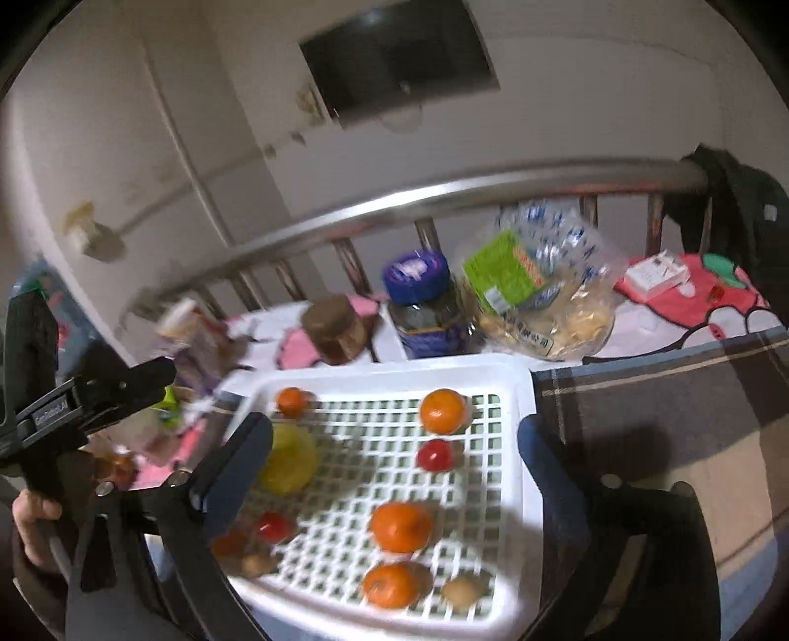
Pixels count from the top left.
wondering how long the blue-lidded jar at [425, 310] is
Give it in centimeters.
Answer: Approximately 10.5 centimeters
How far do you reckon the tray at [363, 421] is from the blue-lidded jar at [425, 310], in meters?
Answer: Approximately 0.126 meters
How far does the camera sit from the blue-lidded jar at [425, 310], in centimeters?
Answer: Approximately 27.0 centimeters
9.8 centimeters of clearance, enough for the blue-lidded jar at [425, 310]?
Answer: Yep
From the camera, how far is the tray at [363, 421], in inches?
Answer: Approximately 11.5 inches
